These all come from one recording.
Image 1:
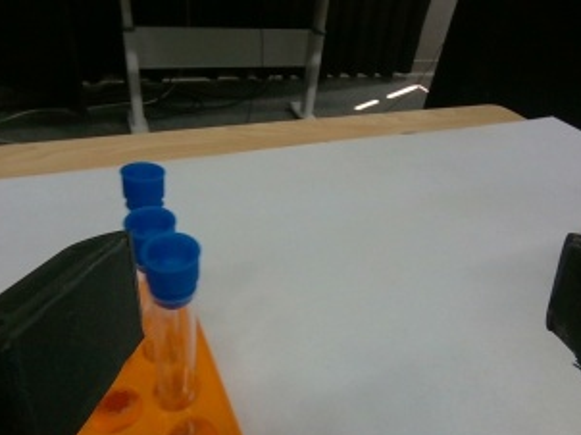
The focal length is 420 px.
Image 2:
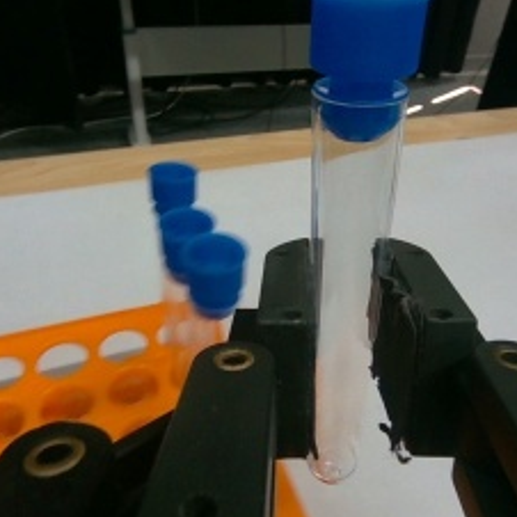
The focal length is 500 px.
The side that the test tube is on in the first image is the left.
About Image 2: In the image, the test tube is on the right.
